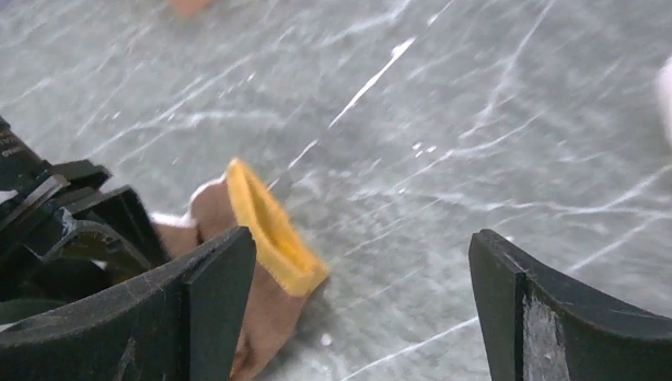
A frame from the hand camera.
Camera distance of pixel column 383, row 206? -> I'd estimate 32.9 cm.
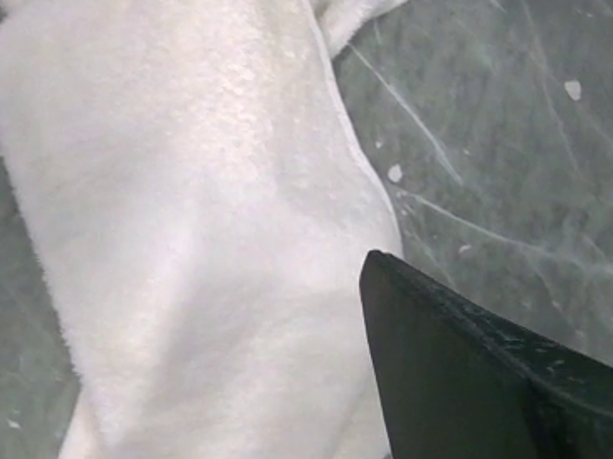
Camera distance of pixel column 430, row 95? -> I'd estimate 35.4 cm.
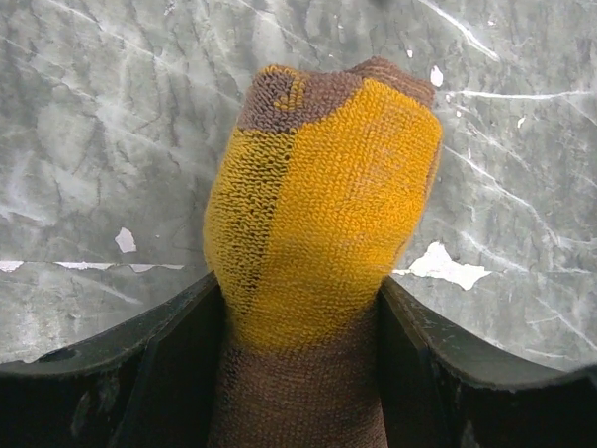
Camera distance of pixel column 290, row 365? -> I'd estimate 11.2 cm.
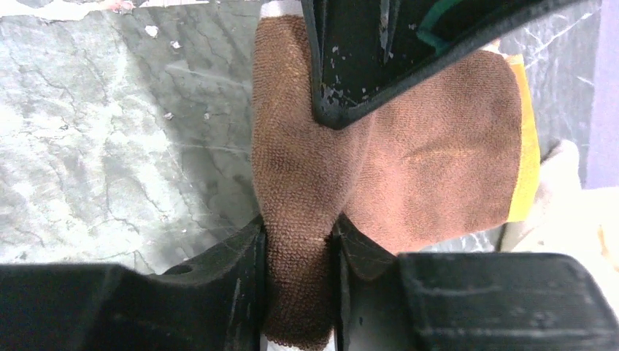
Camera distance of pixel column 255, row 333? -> I'd estimate 9.2 cm.
